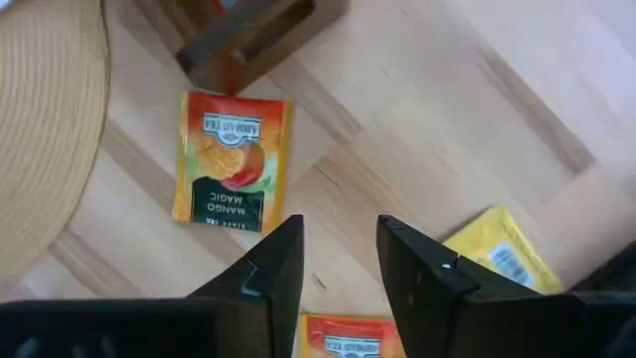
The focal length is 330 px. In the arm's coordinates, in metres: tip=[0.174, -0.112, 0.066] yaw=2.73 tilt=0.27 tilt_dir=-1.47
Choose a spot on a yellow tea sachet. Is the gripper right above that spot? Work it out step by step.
Yellow tea sachet: at (233, 128)
Going straight down, the gripper lands at: (351, 194)
Error right in the image ≈ -0.066 m
Error up in the image ≈ 0.037 m
Image right, in the arm's axes = (cos(yaw), sin(yaw)) = (cos(2.73), sin(2.73)) = (-0.916, 0.400)
Image up, in the arm's axes = (-sin(yaw), cos(yaw)) = (-0.400, -0.916)
Move = error right × image right + error up × image up = -0.066 × (-0.916, 0.400) + 0.037 × (-0.400, -0.916) = (0.046, -0.060) m
Goal = tip + move = (0.174, -0.112) + (0.046, -0.060) = (0.220, -0.172) m
Distance to move = √(0.046² + (-0.060)²) = 0.076 m
Lined up (within 0.02 m)? 0.076 ≥ 0.02, so no
